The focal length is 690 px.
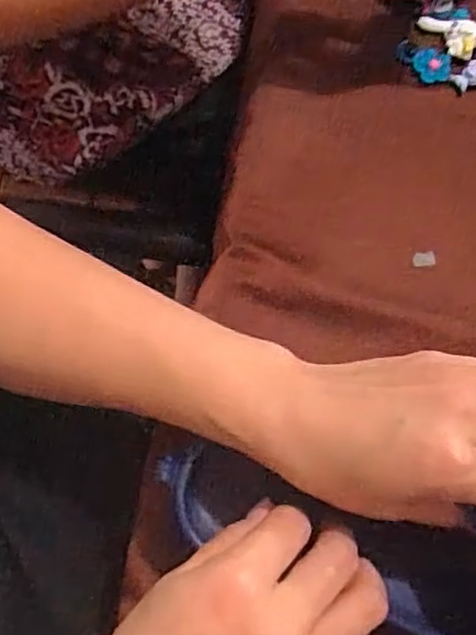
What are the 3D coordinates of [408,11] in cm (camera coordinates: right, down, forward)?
(12.1, -21.8, 49.9)

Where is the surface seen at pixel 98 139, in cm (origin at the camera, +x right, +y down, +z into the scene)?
(-11.4, -14.4, 55.2)

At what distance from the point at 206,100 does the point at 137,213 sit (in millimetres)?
125

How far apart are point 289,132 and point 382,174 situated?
68 mm

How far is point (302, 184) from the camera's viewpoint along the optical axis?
1.459ft

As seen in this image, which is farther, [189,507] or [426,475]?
[189,507]

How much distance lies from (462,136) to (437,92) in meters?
0.039

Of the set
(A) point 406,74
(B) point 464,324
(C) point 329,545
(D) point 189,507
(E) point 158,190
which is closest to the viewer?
(C) point 329,545

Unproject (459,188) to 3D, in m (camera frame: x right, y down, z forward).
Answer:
(0.144, -0.085, 0.459)

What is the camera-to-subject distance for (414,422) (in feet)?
0.922

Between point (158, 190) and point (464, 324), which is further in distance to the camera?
point (158, 190)

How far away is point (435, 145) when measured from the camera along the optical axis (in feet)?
1.529

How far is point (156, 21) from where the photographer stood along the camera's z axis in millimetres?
564

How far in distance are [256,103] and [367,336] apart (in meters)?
0.176

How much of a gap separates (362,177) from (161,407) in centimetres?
22.1

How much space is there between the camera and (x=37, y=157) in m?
0.569

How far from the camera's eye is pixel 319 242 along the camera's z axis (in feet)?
1.406

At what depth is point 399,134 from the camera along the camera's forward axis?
46.8 centimetres

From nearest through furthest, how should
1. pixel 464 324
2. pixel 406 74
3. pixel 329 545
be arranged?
pixel 329 545 < pixel 464 324 < pixel 406 74

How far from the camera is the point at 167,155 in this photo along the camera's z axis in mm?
567

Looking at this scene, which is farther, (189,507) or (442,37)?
(442,37)

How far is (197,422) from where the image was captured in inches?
12.46

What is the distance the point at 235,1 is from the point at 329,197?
253 mm
